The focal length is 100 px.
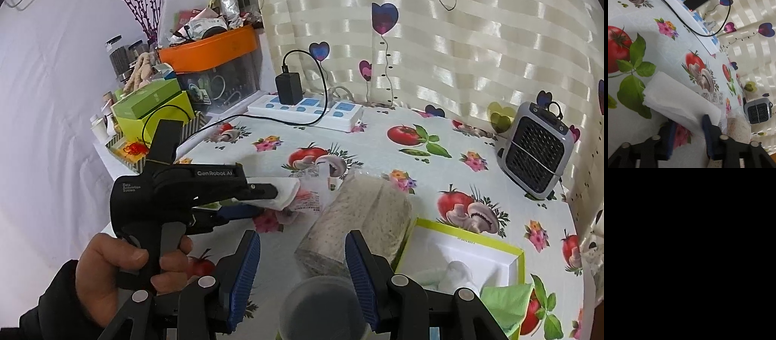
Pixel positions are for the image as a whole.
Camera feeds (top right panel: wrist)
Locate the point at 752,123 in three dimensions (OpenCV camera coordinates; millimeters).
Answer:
(290, 184, 408)

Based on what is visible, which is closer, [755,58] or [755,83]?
[755,58]

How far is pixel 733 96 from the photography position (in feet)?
1.162

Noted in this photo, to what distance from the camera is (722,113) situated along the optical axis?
0.155 metres

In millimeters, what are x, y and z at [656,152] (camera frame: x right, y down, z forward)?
(-26, 49, 59)

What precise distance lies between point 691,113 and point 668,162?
0.071m

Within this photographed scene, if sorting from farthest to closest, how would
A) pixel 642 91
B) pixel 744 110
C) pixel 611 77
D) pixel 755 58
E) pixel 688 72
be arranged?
pixel 744 110 > pixel 755 58 > pixel 688 72 > pixel 642 91 > pixel 611 77

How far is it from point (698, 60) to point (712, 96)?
10.1 centimetres

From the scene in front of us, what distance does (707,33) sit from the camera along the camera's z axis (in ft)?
0.841

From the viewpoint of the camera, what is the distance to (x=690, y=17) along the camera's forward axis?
224mm

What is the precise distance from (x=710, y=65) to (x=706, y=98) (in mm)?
139

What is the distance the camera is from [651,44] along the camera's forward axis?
0.135m

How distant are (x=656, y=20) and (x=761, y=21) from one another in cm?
34.2

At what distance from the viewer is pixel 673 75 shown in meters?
0.152

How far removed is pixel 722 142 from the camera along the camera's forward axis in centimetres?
6.9

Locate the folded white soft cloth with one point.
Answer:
[678, 101]

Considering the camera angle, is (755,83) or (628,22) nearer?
(628,22)

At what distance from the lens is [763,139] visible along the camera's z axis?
706mm
